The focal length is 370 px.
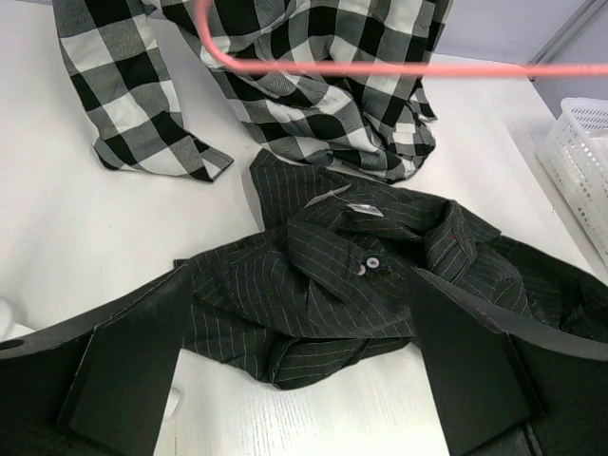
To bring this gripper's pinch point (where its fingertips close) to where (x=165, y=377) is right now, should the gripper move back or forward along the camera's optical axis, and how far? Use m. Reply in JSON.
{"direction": "back", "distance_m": 0.028}

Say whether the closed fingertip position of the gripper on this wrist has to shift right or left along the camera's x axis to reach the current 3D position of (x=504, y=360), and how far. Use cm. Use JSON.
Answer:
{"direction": "right", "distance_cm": 4.5}

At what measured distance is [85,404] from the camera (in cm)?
7.7

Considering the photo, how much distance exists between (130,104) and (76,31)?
3.23 inches

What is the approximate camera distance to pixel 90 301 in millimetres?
372

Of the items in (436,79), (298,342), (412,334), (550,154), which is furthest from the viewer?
(436,79)

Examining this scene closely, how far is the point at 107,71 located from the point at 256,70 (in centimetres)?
16.3

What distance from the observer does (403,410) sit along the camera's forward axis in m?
0.405

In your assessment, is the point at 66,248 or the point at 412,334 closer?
the point at 412,334

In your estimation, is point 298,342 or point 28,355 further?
point 298,342

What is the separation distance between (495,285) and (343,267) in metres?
0.150

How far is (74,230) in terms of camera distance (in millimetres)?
402

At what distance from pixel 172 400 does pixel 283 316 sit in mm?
122

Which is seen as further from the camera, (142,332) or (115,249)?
(115,249)

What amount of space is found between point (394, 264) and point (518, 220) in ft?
1.176

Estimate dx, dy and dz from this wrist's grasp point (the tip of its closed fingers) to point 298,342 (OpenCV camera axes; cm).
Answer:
(-0.5, 9.7, 23.9)

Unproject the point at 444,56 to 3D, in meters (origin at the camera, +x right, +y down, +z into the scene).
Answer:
(0.308, -0.388, 0.814)

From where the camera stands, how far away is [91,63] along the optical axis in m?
0.390

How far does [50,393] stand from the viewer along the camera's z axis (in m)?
0.066

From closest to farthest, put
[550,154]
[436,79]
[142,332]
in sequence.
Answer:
[142,332] → [550,154] → [436,79]

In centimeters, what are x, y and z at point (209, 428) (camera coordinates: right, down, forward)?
(-9.1, 18.7, 34.7)

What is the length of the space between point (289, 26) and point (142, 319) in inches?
18.73

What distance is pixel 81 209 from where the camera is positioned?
41.6 centimetres

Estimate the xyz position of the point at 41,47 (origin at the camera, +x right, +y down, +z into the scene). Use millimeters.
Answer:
(-369, -256, 512)

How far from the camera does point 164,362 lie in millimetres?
120

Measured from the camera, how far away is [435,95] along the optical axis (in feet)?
2.374

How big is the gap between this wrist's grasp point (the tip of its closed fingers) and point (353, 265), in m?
0.196
